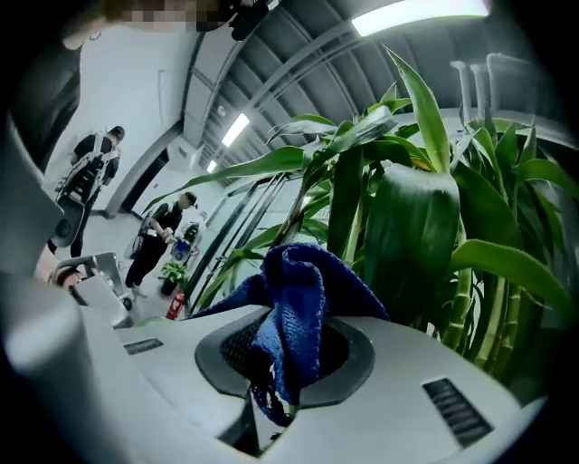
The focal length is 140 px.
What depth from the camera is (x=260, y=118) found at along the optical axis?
2.176 m

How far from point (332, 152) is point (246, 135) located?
11.608 ft

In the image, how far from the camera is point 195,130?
2.727m

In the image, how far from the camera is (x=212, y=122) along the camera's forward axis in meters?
2.706

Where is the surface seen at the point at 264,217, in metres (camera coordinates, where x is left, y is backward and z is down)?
(0.322, -1.774, -0.194)

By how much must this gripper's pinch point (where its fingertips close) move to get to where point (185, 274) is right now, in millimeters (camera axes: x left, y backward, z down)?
(1707, -1788, 642)

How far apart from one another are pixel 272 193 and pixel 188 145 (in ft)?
13.288

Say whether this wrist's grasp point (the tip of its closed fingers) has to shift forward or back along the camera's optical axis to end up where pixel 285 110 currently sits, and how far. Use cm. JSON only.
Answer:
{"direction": "forward", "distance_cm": 173.0}

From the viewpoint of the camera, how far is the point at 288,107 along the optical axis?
177.9cm

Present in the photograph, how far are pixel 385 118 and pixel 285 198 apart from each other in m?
1.609

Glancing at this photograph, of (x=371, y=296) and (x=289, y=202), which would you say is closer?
(x=371, y=296)

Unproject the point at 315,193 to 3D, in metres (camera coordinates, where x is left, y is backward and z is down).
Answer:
(-0.071, -0.366, -0.105)

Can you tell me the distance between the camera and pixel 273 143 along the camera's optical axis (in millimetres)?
2660

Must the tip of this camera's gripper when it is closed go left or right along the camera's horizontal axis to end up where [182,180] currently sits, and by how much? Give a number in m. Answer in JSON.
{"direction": "left", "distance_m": 4.429}

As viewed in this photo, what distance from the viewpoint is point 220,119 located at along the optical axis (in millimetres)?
2522

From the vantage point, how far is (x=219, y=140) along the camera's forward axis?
10.759ft

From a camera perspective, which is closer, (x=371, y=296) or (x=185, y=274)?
(x=371, y=296)

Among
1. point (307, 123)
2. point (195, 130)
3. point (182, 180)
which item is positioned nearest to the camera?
point (307, 123)

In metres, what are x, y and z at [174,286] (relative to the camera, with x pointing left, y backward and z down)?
(1.804, -1.699, 0.861)

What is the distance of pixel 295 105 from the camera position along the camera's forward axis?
1.705m

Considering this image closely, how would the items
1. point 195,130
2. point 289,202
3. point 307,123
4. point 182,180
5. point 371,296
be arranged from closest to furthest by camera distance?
point 371,296 < point 307,123 < point 289,202 < point 195,130 < point 182,180

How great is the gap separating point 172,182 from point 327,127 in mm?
6779

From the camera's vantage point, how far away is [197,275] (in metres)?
1.950

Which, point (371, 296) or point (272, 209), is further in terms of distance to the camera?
point (272, 209)

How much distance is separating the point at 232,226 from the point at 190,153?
347.9 cm

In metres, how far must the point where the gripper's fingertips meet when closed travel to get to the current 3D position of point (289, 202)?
1.520

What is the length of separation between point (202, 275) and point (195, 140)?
394.0 cm
